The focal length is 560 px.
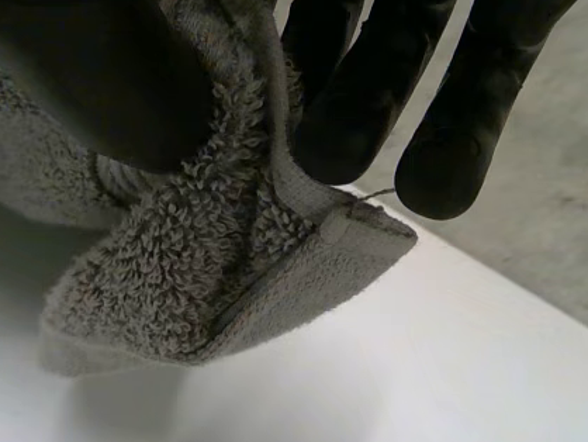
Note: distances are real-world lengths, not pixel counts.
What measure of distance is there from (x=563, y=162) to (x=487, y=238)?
114 mm

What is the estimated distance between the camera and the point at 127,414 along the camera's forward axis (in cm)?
24.0

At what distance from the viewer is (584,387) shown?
0.485 meters

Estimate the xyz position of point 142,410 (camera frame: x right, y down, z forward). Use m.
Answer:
(-0.068, 0.085, 0.246)

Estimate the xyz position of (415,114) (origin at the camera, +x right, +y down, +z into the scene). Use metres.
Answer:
(0.138, -0.121, 0.640)

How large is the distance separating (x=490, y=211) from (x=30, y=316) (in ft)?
1.699

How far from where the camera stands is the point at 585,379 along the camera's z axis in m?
0.501

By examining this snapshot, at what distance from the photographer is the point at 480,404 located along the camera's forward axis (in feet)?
1.256

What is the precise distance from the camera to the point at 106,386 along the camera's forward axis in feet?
0.808

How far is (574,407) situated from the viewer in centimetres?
44.5

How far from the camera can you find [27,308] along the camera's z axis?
25.9 cm

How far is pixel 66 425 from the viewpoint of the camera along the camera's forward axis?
22.0 cm

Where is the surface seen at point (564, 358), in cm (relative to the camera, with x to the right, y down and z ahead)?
(24.8, 12.6, 52.0)

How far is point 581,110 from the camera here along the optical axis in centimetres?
58.1

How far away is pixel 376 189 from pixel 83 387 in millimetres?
489
